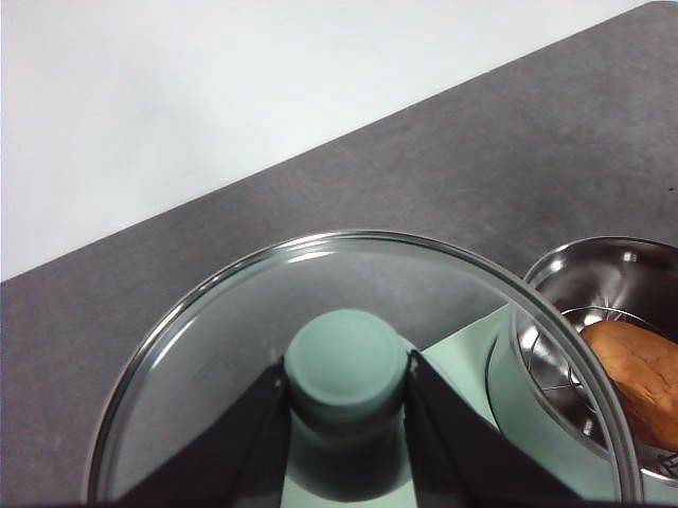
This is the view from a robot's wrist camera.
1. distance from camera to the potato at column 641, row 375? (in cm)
27.6
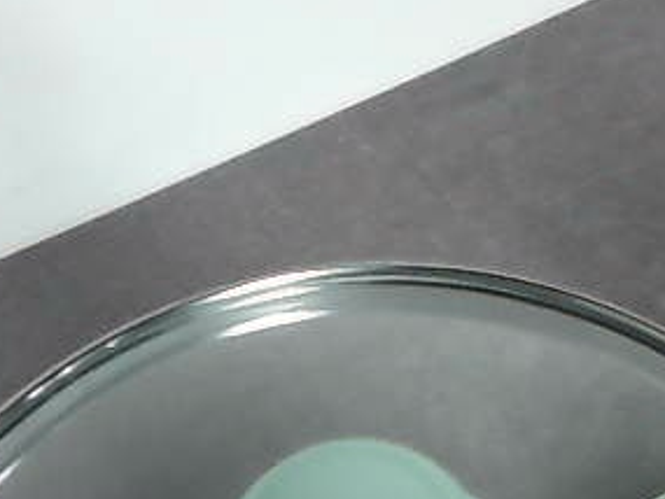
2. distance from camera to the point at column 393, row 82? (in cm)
64.6
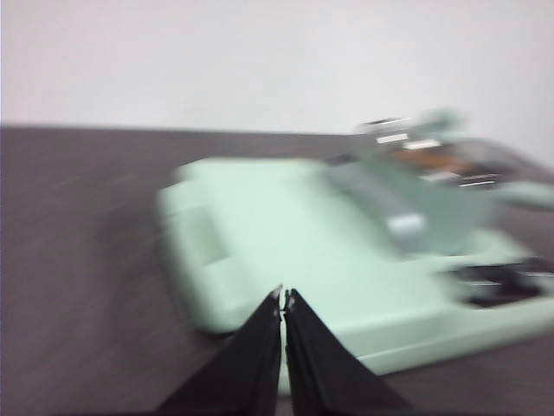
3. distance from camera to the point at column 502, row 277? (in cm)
38.4
